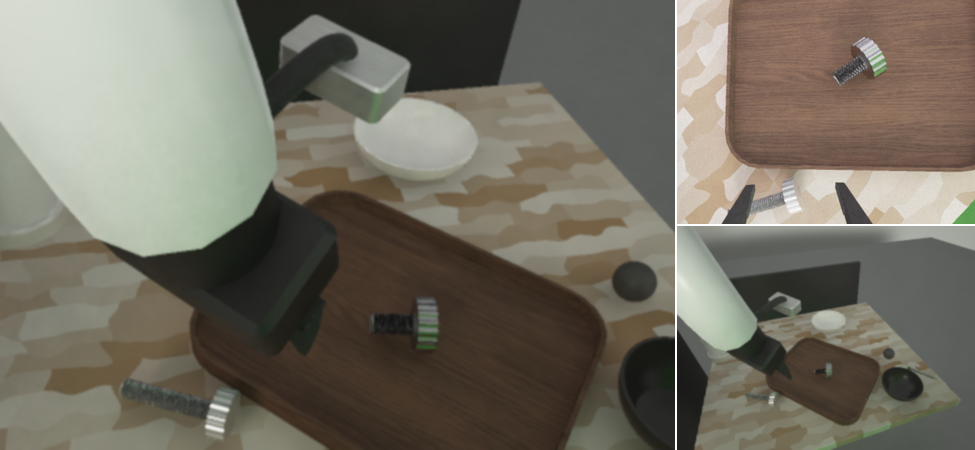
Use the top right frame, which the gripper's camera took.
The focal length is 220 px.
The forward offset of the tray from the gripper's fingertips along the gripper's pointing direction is 11 centimeters.
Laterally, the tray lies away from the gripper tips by 9 centimeters to the right.
